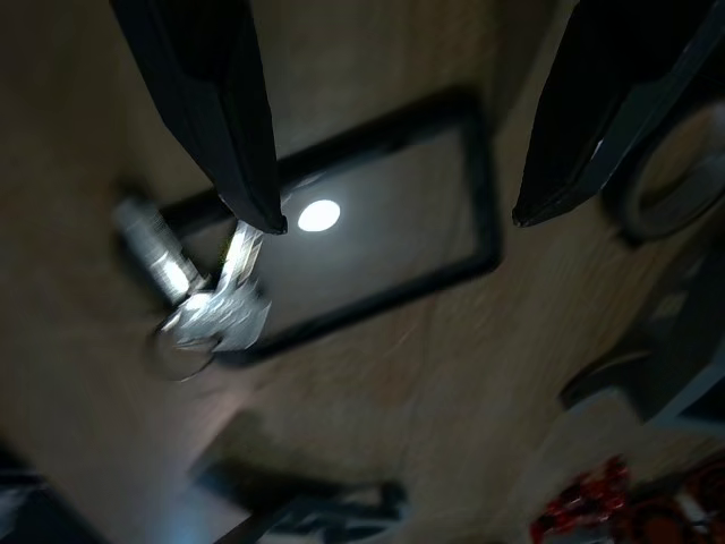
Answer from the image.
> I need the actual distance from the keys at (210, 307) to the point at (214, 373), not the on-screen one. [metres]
0.040 m.
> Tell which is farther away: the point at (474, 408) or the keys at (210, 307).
The point at (474, 408).
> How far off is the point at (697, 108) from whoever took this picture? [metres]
0.131 m.
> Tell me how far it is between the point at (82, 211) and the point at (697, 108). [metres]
0.175 m.
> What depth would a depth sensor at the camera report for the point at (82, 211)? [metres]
0.115 m.
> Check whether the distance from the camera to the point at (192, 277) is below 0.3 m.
Yes.
